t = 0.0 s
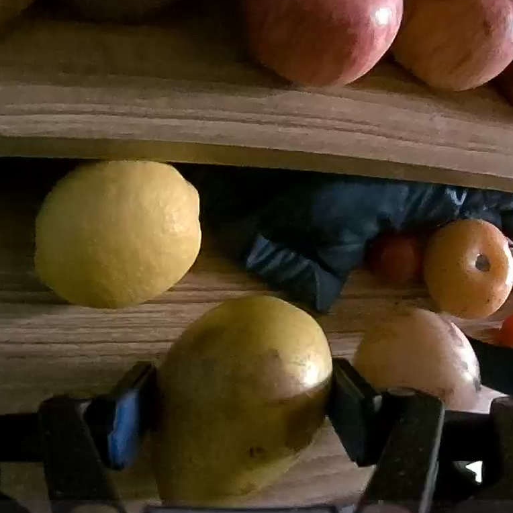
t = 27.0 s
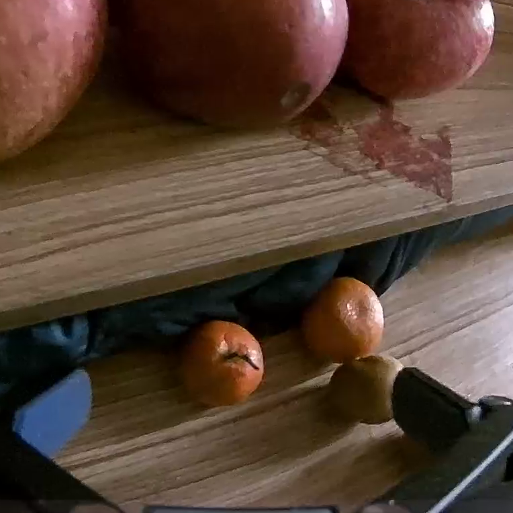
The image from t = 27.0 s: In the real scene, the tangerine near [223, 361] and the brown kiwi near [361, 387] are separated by 4.9 centimetres, point to point.
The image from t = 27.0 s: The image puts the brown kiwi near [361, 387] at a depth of 16.5 centimetres.
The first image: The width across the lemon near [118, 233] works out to 5.7 centimetres.
